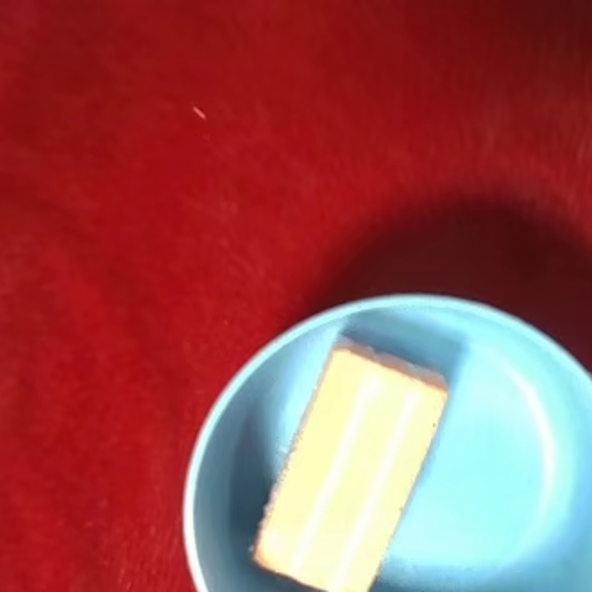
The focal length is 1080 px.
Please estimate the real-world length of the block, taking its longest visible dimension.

I'd guess 0.067 meters.

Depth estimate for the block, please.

0.292 meters or so.

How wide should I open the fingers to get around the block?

Just about 0.034 meters.

